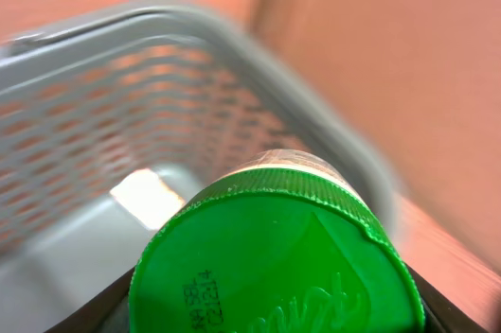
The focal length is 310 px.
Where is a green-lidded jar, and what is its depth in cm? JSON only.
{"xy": [270, 265], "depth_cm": 6.6}
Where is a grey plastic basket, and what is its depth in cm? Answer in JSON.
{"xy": [134, 88], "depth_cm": 32.7}
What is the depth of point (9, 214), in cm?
32.5
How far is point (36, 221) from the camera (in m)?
0.362
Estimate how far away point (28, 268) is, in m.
0.370
